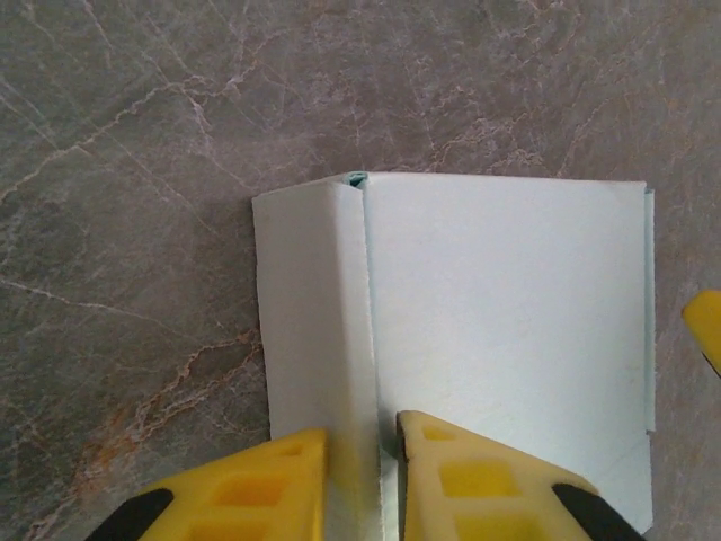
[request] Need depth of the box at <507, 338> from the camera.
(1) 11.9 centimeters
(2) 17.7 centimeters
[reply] (1) 11.9 centimeters
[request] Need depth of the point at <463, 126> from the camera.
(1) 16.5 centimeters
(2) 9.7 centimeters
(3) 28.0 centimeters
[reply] (1) 16.5 centimeters
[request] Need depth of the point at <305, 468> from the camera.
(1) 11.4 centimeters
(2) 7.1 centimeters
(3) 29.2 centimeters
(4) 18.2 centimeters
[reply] (2) 7.1 centimeters
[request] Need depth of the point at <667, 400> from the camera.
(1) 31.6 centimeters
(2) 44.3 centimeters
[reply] (1) 31.6 centimeters
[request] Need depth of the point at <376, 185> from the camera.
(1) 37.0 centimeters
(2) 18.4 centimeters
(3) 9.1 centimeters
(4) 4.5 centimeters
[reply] (3) 9.1 centimeters
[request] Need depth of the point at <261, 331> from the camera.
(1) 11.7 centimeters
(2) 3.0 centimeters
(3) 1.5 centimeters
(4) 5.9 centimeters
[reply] (1) 11.7 centimeters
